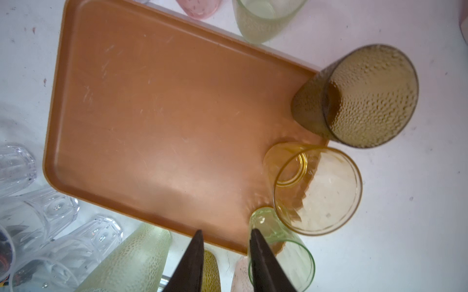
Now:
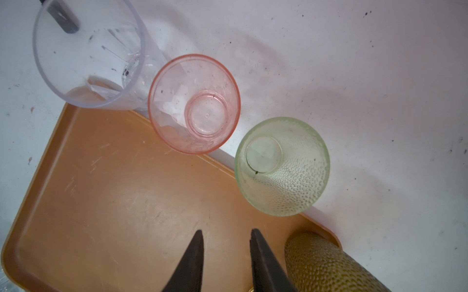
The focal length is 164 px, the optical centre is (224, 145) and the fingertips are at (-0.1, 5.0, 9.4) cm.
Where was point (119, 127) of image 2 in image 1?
[119, 25]
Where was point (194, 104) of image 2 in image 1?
out of view
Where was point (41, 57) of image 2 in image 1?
out of view
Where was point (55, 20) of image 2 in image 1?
out of view
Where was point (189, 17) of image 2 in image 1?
out of view
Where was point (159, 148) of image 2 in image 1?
[160, 37]
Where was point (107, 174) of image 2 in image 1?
[118, 75]
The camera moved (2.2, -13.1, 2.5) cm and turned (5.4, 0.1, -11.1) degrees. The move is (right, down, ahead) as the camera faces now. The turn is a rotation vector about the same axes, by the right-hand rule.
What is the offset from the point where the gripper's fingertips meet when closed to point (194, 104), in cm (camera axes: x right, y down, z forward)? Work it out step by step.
In image 1: out of view, so can't triangulate
Estimated depth ≈ 20.3 cm
Right of the camera ≈ -3.7 cm
Down from the camera ≈ -4.8 cm
From the fingertips = (right, down, depth) - fingertips = (-3.7, -4.8, 20.3) - (-0.1, 5.0, 9.4) = (-3.6, -9.8, 10.9) cm
Between the fingers? no
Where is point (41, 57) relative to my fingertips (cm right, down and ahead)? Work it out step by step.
In image 1: out of view, so can't triangulate
Estimated depth ≈ 12.1 cm
Right of the camera ≈ -13.5 cm
Down from the camera ≈ -6.1 cm
From the fingertips = (right, down, depth) - fingertips = (-13.5, -6.1, 12.1) - (-0.1, 5.0, 9.4) = (-13.4, -11.1, 2.7) cm
Between the fingers? no
